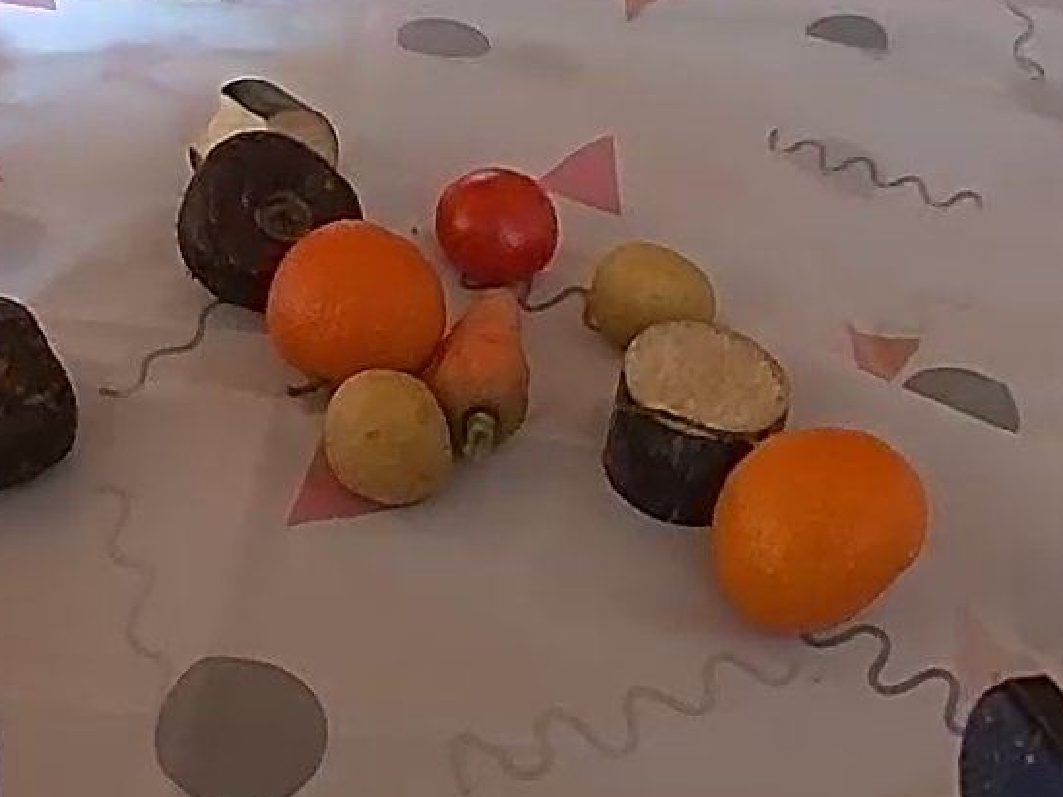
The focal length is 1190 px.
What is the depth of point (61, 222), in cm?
30.6
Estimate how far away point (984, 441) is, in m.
0.25
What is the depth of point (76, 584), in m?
0.22
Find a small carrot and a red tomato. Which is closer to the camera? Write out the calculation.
Small carrot: pixel (483, 382), depth ≈ 24.3 cm
Red tomato: pixel (495, 225), depth ≈ 28.7 cm
Depths: 24.3 < 28.7
Closer to the camera: small carrot
